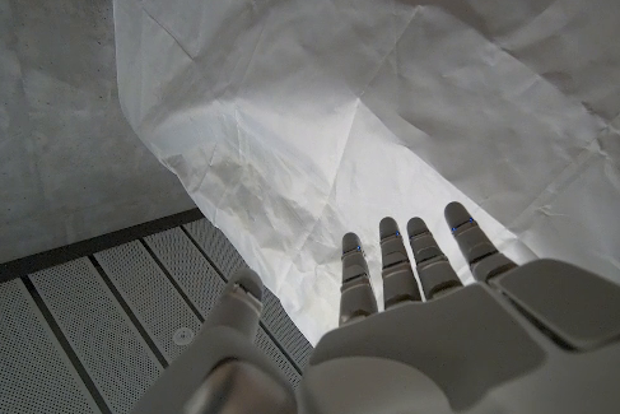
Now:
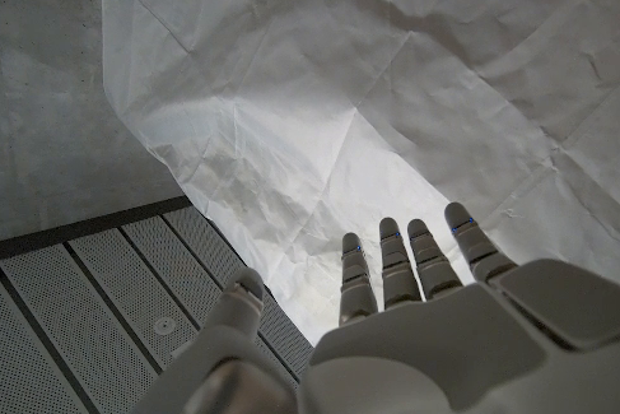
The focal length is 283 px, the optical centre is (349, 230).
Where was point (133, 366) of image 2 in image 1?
[151, 377]
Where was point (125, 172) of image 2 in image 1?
[145, 185]
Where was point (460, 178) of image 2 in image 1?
[482, 172]
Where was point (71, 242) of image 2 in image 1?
[96, 255]
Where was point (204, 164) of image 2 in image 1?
[211, 172]
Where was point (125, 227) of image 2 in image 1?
[147, 238]
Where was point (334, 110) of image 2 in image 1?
[336, 103]
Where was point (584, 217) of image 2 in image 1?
out of view
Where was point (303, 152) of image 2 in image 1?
[306, 152]
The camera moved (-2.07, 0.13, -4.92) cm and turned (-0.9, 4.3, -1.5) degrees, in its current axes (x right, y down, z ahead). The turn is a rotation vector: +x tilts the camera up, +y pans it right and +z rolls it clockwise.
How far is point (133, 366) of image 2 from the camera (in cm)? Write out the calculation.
In image 1: (151, 377)
Lens distortion: small, but non-square pixels can throw off triangulation
Depth by eye ≈ 103.0 cm
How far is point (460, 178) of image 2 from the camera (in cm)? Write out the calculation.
In image 1: (482, 172)
Lens distortion: small
Without the rotation = (482, 172) rotated by (0.9, -4.3, 1.5) degrees = (459, 172)
Shift in y = 172 − 178 = -6 px, too small to triangulate
Depth by eye ≈ 37.7 cm
